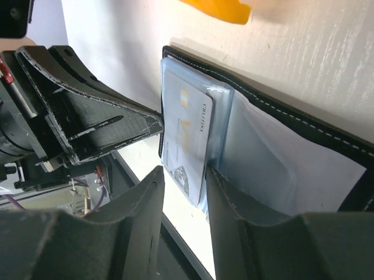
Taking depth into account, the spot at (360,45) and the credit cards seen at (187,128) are 102 millimeters apart.
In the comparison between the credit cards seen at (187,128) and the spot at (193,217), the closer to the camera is the credit cards seen at (187,128).
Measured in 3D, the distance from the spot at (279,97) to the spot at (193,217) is 140 millimeters.
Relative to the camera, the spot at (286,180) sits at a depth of 103 millimeters.
